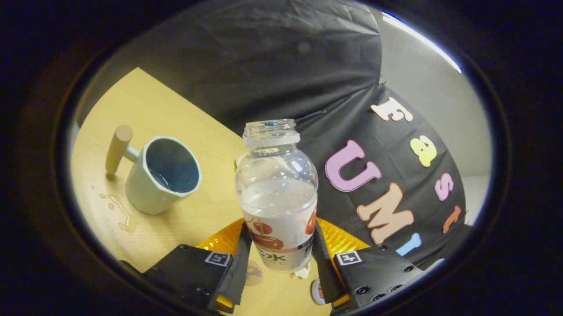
### Would you say the orange-yellow coaster at column 338, row 239 or the black cloth wall at column 272, row 57 is farther from the camera?
black cloth wall

### The spot at pixel column 368, row 79: more than 200 centimeters from the lens or not?
no

### From the camera's point of view, is the spot at pixel column 261, row 211 more than 20 centimeters away?
no

### Which is the more faraway one, the spot at pixel column 338, row 62 or the spot at pixel column 338, row 230?
spot at pixel column 338, row 62

### Is the separation between the spot at pixel column 335, row 229 and the camera under 6 centimeters?
no

### Where along the depth axis is the spot at pixel column 343, row 187, counting from the camera (cm)? Number only.
77

### Compute the depth of the spot at pixel column 331, row 101 in camera coordinates. [cm] Number only.
105

